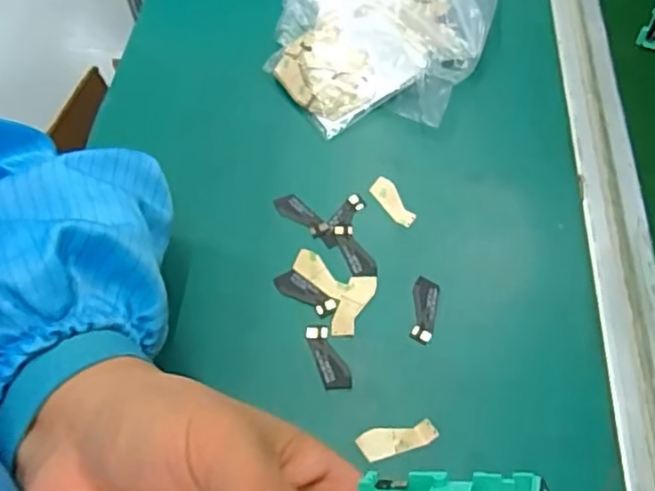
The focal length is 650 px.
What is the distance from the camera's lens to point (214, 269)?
36.2 cm

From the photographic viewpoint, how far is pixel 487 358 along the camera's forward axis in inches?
12.90

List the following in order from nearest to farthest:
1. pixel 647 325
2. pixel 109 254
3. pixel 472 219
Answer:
pixel 109 254 → pixel 647 325 → pixel 472 219

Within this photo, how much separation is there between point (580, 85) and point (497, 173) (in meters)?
0.10

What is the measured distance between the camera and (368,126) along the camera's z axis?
41.2 cm

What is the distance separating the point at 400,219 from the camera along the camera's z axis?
1.226 feet

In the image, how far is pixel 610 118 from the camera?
40.5cm

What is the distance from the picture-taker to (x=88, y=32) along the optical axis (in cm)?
185.6

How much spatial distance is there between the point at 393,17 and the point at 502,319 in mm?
219

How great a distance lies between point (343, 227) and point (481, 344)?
0.335 ft

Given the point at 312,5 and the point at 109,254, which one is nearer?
the point at 109,254

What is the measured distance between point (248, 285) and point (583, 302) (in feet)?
0.59

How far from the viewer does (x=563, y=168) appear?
0.39 meters

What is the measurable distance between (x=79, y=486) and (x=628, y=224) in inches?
12.03

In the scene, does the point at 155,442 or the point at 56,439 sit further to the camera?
the point at 56,439

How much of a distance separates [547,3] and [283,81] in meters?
0.22

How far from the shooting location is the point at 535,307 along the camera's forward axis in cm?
33.9

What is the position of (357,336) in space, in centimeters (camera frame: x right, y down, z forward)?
(1.6, 4.7, 33.9)

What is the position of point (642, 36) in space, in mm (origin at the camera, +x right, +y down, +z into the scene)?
(228, -152, 438)

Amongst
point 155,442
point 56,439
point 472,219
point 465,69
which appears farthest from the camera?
point 465,69

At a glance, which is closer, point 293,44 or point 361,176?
point 361,176

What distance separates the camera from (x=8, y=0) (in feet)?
6.06

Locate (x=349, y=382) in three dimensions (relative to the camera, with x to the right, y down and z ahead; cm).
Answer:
(1.2, 6.8, 32.7)
